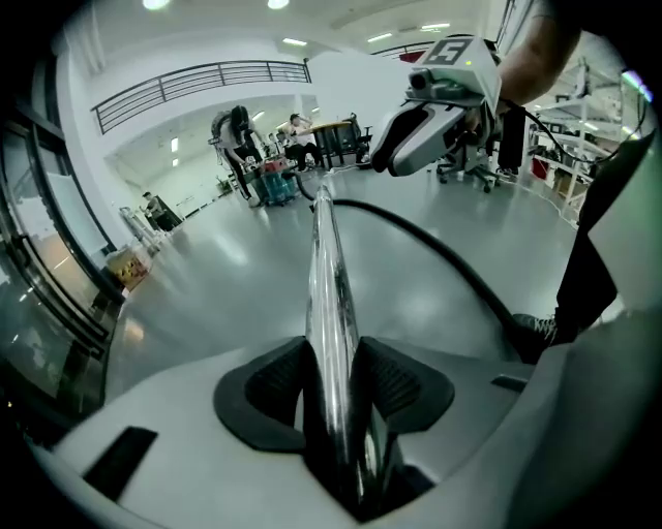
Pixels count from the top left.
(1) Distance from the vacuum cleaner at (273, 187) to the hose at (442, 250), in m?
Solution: 1.50
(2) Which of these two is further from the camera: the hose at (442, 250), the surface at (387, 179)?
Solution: surface at (387, 179)
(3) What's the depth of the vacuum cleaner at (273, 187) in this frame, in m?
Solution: 1.42
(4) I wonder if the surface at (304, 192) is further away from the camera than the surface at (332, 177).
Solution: no
